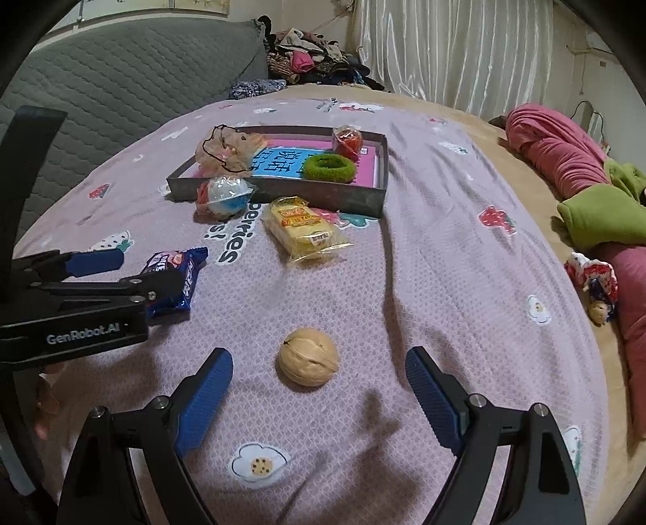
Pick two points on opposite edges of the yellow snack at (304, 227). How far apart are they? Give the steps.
Physical span ≈ 4.3 cm
Edges: (281, 244), (321, 216)
Span in the image = √((321 - 281)² + (244 - 216)²) = 49 px
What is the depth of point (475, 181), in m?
0.349
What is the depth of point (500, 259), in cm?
21.6
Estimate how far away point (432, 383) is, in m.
0.084
